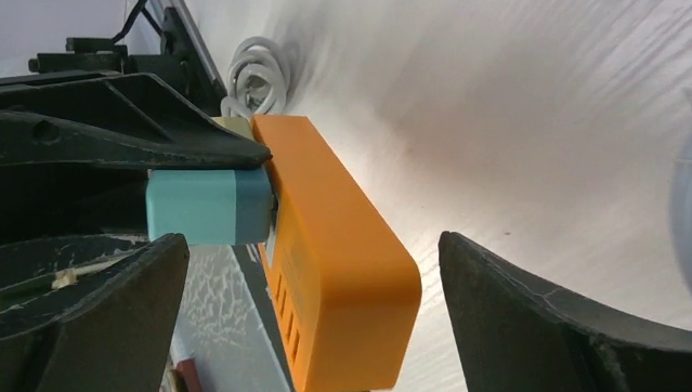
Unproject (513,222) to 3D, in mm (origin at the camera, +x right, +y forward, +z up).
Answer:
(74, 213, -12)

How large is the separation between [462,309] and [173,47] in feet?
1.663

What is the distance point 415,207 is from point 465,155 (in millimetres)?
47

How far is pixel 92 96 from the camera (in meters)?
0.184

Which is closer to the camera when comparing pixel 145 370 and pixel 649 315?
pixel 145 370

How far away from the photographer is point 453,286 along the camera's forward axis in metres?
0.137

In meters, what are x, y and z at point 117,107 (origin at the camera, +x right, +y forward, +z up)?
(-0.095, 0.188, 0.037)

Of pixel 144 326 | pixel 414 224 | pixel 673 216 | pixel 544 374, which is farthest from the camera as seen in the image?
pixel 414 224

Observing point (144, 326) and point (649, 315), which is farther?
point (649, 315)

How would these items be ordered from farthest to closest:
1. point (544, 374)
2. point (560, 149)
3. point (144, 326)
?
point (560, 149) > point (144, 326) > point (544, 374)

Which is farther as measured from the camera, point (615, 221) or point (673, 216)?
point (615, 221)

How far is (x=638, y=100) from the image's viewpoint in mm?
165

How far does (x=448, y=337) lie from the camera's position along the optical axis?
0.847 ft

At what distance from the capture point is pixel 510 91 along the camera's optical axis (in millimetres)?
204

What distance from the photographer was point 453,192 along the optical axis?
23.9 cm

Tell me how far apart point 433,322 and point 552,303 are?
183 millimetres

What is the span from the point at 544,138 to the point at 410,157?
7.9 cm

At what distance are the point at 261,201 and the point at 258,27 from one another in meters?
0.254

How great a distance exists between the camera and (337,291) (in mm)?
128

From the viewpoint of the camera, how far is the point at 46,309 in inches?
3.27

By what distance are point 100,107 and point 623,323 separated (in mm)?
190

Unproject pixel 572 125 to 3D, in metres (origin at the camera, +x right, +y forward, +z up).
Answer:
(0.087, 0.185, 0.027)

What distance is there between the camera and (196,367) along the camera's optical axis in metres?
0.697
